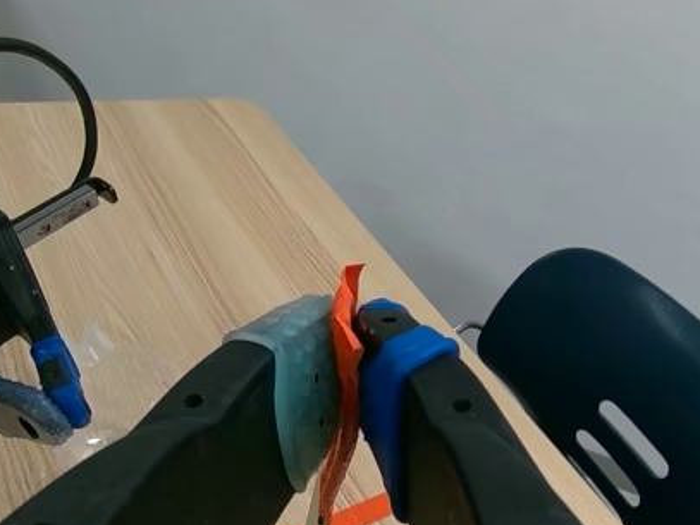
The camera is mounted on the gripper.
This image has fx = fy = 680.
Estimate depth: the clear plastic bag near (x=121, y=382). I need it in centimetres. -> 55.4
